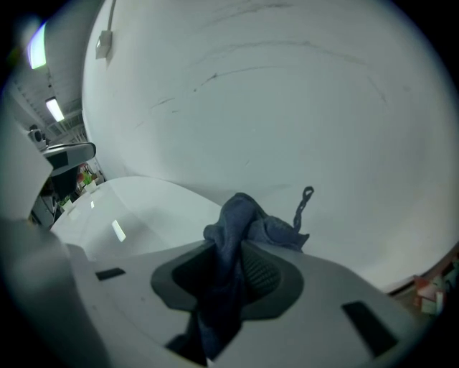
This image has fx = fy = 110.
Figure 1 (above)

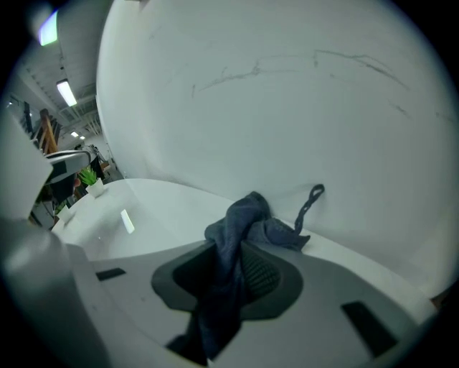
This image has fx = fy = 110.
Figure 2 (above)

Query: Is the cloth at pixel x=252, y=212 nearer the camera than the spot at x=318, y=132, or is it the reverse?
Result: The spot at x=318, y=132
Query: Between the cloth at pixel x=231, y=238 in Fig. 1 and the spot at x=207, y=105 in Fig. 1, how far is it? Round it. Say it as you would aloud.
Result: Sixteen centimetres
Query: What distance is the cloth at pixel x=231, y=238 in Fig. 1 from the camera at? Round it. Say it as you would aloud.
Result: Ten centimetres
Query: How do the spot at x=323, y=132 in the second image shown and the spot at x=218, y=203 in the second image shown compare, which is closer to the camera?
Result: The spot at x=323, y=132 in the second image shown
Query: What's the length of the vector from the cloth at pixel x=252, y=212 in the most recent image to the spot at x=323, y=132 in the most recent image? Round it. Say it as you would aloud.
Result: Eleven centimetres
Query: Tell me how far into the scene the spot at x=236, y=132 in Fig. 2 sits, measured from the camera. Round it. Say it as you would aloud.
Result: Eleven centimetres
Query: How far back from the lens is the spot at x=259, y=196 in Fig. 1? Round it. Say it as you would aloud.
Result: Seventeen centimetres
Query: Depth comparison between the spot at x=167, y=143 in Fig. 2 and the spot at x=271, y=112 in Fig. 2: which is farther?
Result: The spot at x=167, y=143 in Fig. 2
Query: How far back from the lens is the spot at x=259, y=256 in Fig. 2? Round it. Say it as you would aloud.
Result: Eight centimetres
